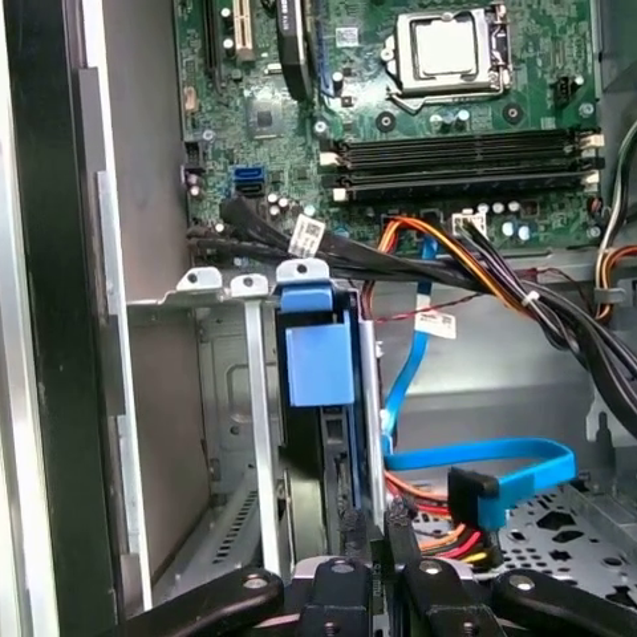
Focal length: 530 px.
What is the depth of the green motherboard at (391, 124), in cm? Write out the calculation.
True size ~ 24.2 cm
Endpoints: (183, 124), (596, 124)
Size in the image = 596 - 183 = 413 px
Depth = focal length * true size / size in the image = 530 * 24.2 / 413 = 31.1 cm
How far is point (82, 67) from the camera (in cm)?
15.9
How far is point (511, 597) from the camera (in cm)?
10.4
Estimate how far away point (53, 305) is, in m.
0.156
